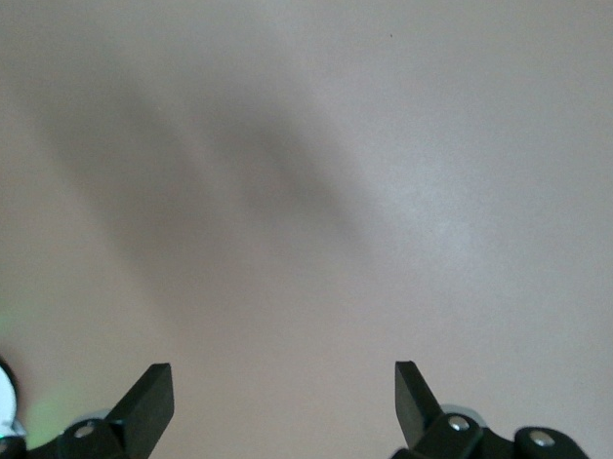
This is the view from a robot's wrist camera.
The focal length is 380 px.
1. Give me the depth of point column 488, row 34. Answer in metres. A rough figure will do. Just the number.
0.38
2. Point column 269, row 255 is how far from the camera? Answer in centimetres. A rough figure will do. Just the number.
45
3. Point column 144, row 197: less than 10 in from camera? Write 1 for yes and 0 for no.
0
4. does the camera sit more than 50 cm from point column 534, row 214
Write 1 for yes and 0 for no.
0
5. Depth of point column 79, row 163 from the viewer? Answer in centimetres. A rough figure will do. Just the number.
47
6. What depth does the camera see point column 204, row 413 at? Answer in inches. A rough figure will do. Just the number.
20
